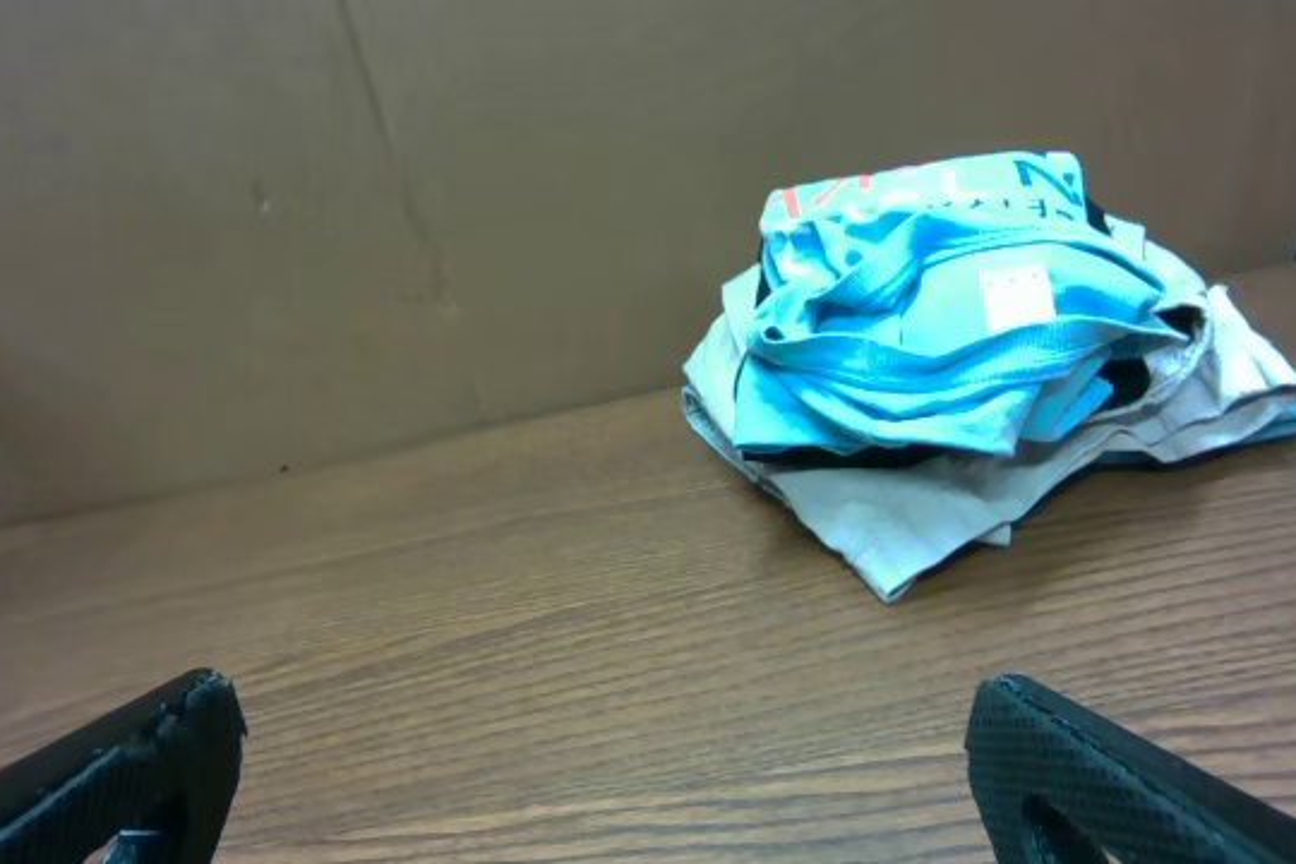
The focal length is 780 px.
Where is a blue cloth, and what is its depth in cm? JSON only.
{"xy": [937, 303], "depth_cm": 34.1}
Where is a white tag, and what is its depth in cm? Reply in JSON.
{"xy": [1018, 286], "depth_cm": 32.7}
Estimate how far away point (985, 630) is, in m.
0.332
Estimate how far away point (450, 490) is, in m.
0.565
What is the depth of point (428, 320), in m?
0.606
